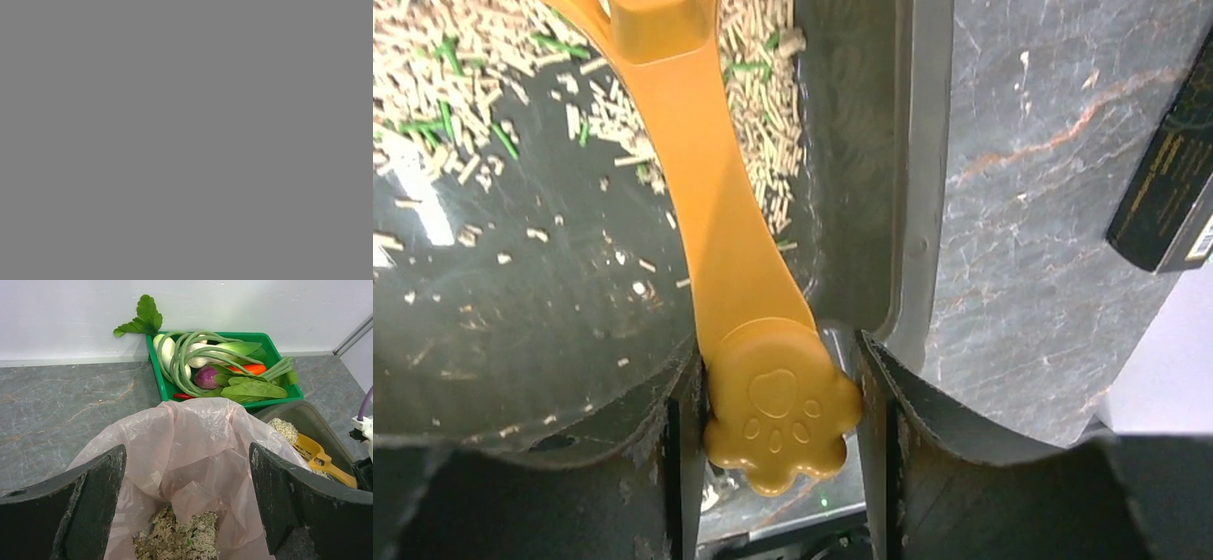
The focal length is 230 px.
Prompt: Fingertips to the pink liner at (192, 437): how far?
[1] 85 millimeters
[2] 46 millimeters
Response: 1

